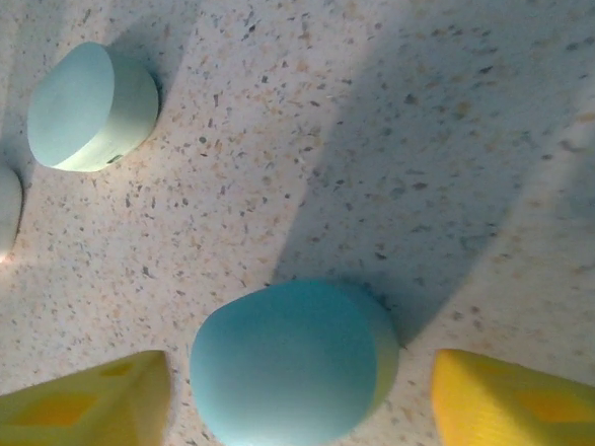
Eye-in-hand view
The distance between the lens and point [519, 19] is 9.9 cm.
From the camera's viewpoint, the farther of point [158, 74] and point [146, 427] is point [158, 74].
The nearer to the camera, of point [140, 191] and point [429, 181], is point [429, 181].
From the viewpoint of this photo, point [335, 360] is 9.0 cm away.
Looking through the camera, point [402, 373] is about 11.0 cm away.
